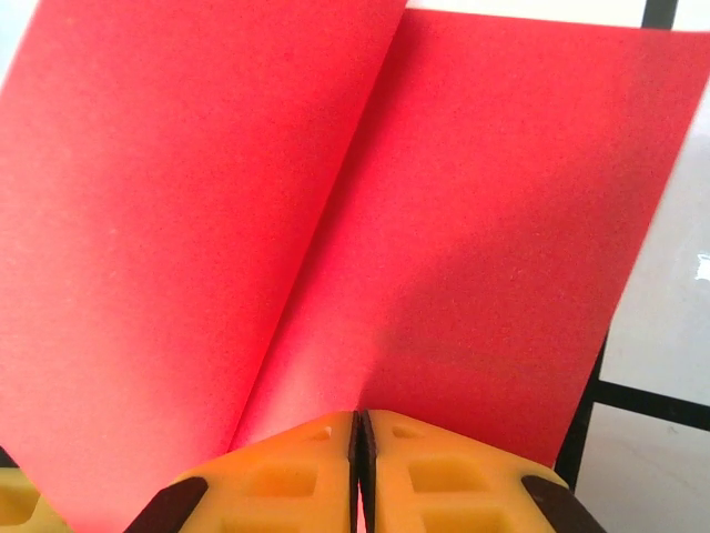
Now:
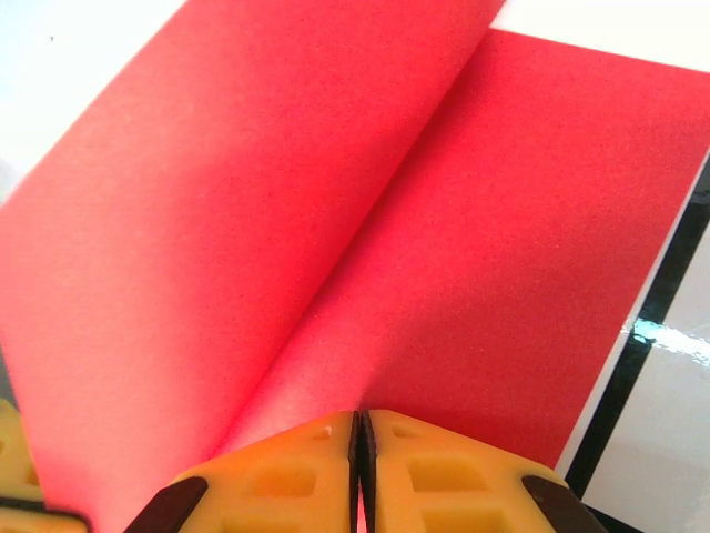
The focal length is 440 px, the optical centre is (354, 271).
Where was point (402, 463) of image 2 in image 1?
on the gripper
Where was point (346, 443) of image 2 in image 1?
on the gripper
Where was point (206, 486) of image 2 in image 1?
on the gripper
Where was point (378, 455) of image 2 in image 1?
on the gripper
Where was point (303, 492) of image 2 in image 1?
on the gripper
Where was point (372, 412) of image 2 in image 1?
on the gripper
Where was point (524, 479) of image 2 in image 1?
on the gripper
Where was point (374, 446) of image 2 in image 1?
on the gripper
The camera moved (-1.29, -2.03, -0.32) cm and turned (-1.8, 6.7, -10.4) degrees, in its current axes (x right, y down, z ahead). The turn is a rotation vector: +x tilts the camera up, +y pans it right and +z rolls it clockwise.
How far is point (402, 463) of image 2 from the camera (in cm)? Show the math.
Match in image 1: it moves with the camera, so can't triangulate
Estimated depth ≈ 6.7 cm
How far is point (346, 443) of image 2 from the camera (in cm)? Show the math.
Match in image 1: it moves with the camera, so can't triangulate
Estimated depth ≈ 7.3 cm
